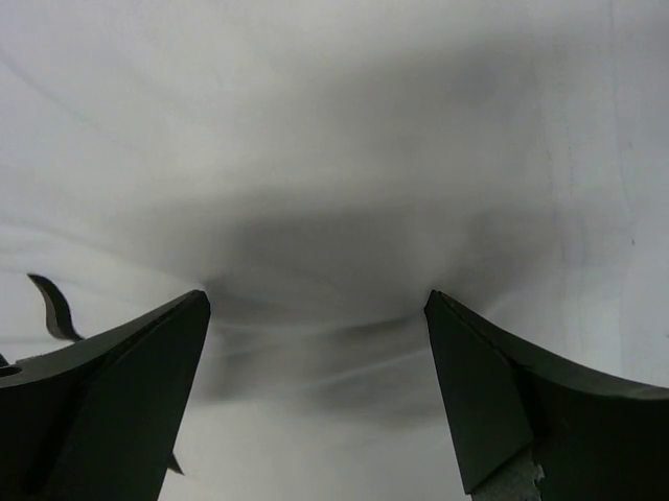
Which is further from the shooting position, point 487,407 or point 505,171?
point 505,171

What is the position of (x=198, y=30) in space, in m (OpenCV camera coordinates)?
(-0.039, -0.064, 0.115)

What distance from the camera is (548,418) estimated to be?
68mm

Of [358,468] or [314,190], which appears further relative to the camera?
[358,468]

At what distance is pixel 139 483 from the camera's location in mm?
99

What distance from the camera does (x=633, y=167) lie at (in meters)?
0.12

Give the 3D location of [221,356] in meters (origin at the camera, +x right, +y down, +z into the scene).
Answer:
(-0.045, 0.040, 0.163)

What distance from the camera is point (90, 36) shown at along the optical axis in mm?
117

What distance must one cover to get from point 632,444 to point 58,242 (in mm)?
168

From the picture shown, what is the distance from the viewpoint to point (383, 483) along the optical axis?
0.625 ft

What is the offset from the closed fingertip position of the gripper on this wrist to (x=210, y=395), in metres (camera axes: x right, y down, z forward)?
(-0.046, 0.042, 0.022)

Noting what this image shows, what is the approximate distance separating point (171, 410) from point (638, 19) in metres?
0.17

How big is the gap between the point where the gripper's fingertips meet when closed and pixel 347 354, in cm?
2.6

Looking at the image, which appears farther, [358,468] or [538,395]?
[358,468]

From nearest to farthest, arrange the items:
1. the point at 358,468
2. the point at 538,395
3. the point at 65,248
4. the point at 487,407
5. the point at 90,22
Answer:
1. the point at 538,395
2. the point at 487,407
3. the point at 90,22
4. the point at 65,248
5. the point at 358,468

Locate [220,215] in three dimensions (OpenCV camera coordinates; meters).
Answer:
(-0.039, -0.014, 0.138)

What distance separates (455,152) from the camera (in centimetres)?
12.6

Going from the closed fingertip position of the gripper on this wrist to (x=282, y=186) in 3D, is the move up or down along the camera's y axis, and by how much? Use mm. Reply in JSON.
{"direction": "up", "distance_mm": 39}

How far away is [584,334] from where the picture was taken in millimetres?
151

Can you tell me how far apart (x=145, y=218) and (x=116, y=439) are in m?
0.08

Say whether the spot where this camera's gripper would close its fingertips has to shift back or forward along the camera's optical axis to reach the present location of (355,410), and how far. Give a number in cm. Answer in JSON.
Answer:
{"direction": "forward", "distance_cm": 2.2}

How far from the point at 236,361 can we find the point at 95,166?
0.09 meters

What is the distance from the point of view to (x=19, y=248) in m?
0.15

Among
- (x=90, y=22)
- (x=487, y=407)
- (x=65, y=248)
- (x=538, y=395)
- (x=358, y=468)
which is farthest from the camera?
(x=358, y=468)

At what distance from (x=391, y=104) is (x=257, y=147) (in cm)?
4.3

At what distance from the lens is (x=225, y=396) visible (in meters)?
0.17

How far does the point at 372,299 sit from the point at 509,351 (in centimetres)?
6.3
